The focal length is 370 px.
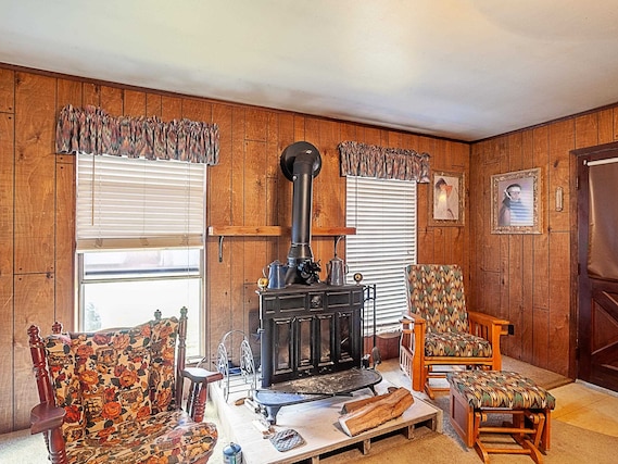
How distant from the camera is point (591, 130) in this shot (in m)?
3.50

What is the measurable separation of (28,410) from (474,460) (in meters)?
3.08

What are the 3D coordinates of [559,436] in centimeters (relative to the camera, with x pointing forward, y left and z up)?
(263, -178, -144)

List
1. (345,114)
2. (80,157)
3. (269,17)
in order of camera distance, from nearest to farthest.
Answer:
(269,17), (80,157), (345,114)

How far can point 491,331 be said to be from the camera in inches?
128

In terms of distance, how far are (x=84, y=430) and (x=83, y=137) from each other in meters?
1.98

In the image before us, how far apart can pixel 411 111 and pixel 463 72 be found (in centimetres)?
91

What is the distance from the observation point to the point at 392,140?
13.7 ft

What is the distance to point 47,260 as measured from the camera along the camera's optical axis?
2.75 m

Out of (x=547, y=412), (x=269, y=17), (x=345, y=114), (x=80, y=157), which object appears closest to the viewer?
(x=269, y=17)

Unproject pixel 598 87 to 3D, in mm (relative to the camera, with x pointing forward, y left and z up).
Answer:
(2947, -2300, 1145)

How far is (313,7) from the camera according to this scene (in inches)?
75.4

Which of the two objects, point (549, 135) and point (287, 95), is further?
point (549, 135)

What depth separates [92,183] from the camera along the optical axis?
9.45 feet

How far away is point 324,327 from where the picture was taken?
3079 mm

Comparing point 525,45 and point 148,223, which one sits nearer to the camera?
point 525,45

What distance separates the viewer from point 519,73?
270 cm

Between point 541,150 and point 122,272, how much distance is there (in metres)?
4.23

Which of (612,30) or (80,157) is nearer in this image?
(612,30)

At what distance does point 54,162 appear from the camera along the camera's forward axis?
2.77 meters

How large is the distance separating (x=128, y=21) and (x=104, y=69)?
767 millimetres

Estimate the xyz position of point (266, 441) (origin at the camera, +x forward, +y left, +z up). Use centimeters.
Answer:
(231, 26, -129)

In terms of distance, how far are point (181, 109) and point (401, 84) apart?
1.82 m
